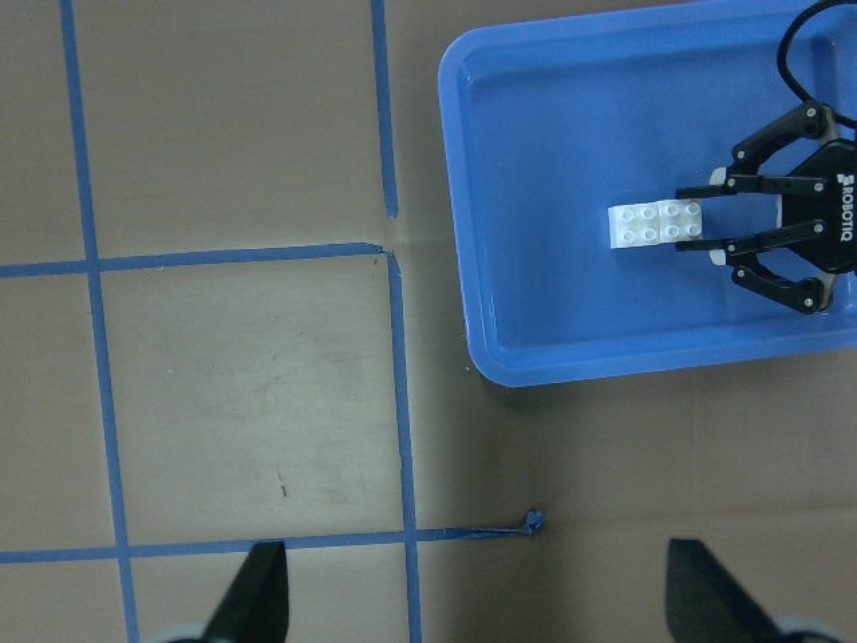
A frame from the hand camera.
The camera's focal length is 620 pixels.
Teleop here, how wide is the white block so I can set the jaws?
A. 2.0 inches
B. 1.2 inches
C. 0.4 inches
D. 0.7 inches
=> B.
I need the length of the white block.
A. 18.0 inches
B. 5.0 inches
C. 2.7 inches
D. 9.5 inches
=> C.
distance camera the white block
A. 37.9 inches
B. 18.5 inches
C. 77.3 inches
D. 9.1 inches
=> B.
